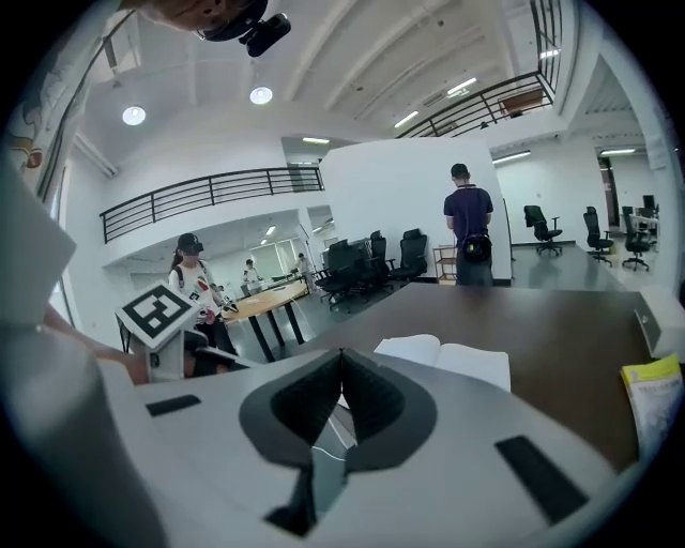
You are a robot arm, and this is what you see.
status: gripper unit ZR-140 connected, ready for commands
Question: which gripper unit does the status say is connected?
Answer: ZR-140

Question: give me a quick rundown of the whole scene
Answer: A gripper is in front of a dark table with an open book on it and a yellow and white packet at the right edge. Behind it is a large white room with black office chairs, a lighter wooden table and a railed upper level. Several people are around, including one in a dark shirt with their back to the camera and one wearing a headset on the left.

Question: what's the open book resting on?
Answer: The dark brown table

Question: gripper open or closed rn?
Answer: The gripper looks closed, with the fingertips meeting.

Question: What is the direct line distance between the book at [456, 362] and the person at [467, 231]? [feet]
Answer: Estimated: 4.6 feet.

